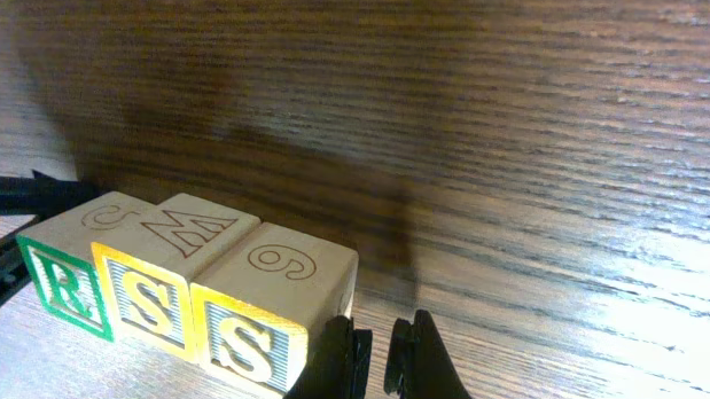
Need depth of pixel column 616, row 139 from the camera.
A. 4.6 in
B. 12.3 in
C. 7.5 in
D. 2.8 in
D. 2.8 in
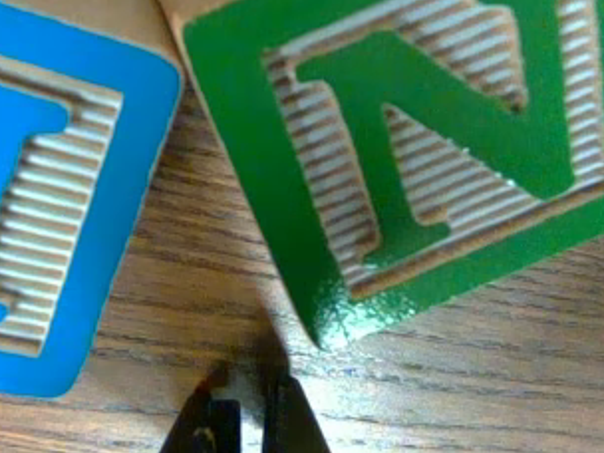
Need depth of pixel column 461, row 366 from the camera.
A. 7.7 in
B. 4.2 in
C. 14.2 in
B. 4.2 in
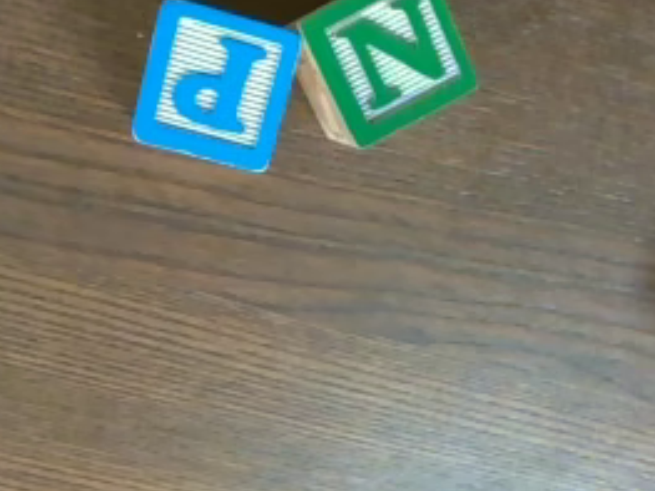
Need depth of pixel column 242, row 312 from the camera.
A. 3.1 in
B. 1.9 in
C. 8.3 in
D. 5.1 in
C. 8.3 in
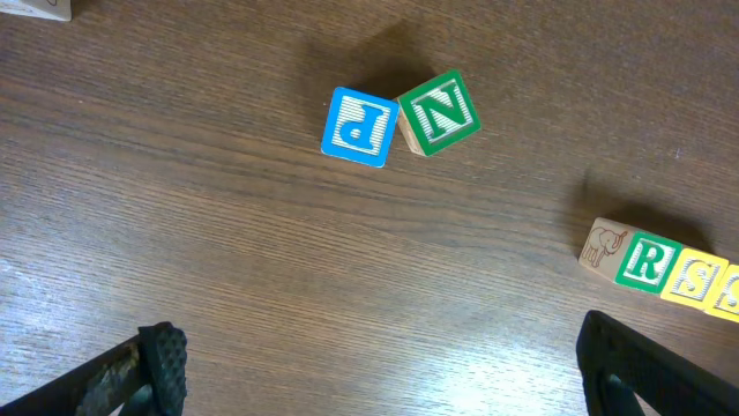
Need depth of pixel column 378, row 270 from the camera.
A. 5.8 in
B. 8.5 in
B. 8.5 in
